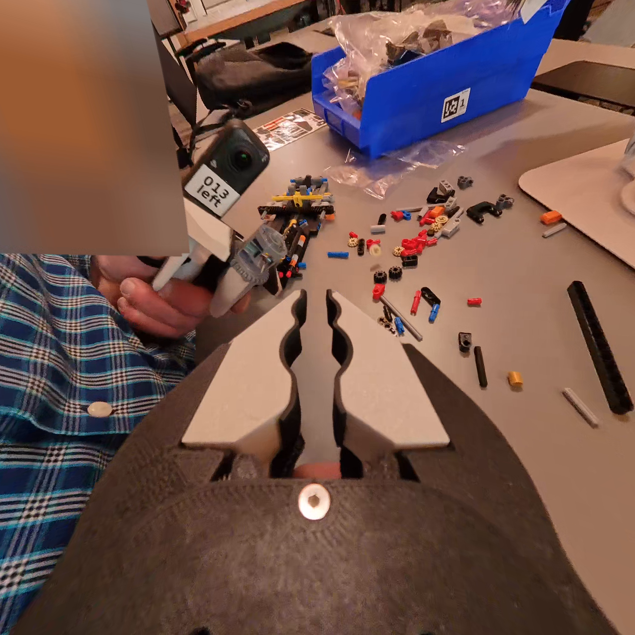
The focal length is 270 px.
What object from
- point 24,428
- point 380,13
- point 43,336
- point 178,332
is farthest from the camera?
point 380,13

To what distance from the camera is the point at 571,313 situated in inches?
8.12

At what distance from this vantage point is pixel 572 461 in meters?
0.16

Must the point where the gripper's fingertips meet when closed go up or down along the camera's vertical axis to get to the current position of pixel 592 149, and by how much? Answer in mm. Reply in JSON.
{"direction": "up", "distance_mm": 182}

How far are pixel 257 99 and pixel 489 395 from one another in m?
0.83

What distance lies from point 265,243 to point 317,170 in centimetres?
35.4

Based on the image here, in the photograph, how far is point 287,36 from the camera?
1.29 metres

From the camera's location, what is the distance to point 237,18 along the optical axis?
4.190 feet

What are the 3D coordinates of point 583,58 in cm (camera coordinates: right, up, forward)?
(45.0, 43.8, 45.1)

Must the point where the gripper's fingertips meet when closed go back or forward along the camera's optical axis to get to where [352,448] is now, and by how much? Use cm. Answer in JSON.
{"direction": "back", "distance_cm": 7.7}

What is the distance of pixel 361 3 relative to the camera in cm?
374.2

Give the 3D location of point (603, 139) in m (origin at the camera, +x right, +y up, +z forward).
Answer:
(0.342, 0.213, 0.318)

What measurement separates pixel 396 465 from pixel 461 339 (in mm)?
175

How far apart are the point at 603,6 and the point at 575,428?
3933 mm

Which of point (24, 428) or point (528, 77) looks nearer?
point (24, 428)

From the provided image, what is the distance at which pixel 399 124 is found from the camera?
1.234 ft

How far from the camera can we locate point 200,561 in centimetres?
4.2

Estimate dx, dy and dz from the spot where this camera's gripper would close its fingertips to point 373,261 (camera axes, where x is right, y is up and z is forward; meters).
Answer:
(0.059, 0.045, 0.133)

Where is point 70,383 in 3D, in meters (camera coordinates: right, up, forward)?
(-0.142, -0.038, 0.153)

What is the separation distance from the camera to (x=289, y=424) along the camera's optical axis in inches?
2.81

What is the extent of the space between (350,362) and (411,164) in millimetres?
388

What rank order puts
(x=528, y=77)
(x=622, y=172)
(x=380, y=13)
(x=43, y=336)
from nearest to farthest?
1. (x=43, y=336)
2. (x=622, y=172)
3. (x=380, y=13)
4. (x=528, y=77)

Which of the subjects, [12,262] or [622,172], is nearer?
[12,262]

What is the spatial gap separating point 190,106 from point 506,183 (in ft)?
3.26

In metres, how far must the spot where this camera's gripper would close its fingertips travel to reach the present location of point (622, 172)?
0.36

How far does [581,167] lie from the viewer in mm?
293

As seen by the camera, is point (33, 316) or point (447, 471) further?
point (33, 316)
